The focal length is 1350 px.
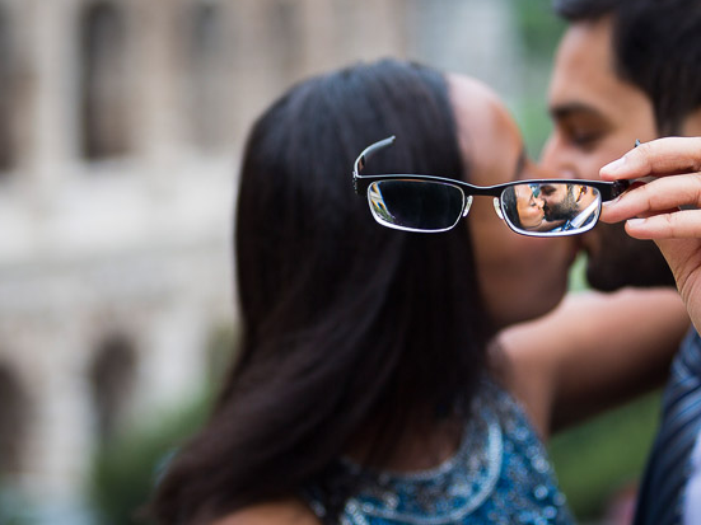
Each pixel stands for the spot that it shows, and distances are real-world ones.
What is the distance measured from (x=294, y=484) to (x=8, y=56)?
56.8 feet

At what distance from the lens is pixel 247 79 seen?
2146cm

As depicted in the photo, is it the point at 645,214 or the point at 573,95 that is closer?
the point at 645,214

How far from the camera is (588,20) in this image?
8.93 ft

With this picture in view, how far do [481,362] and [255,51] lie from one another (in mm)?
19091

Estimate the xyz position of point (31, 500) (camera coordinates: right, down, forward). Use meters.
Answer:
(-4.26, 3.17, 18.09)

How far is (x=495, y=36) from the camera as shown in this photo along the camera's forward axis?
30.9 metres

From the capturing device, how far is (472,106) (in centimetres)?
250

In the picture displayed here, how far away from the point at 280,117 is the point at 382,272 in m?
0.35

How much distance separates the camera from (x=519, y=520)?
2.58 metres

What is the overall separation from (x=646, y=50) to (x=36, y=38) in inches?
662

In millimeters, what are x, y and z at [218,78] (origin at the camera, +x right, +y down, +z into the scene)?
(-2086, -2911, 21254)

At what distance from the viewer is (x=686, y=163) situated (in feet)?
5.58

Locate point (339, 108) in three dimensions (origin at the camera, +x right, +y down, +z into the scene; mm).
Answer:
(-21, -283, 2469)

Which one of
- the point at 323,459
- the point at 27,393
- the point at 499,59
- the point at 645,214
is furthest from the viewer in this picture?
the point at 499,59

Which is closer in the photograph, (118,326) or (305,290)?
(305,290)

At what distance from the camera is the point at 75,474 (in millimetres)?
18875

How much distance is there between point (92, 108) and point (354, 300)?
18629mm

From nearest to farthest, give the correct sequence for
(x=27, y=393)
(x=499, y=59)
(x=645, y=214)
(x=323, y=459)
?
(x=645, y=214)
(x=323, y=459)
(x=27, y=393)
(x=499, y=59)

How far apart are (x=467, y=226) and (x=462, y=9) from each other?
28.0 metres

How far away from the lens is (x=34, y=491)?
18607mm

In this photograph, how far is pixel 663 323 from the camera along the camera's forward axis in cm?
324

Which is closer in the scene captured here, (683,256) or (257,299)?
(683,256)
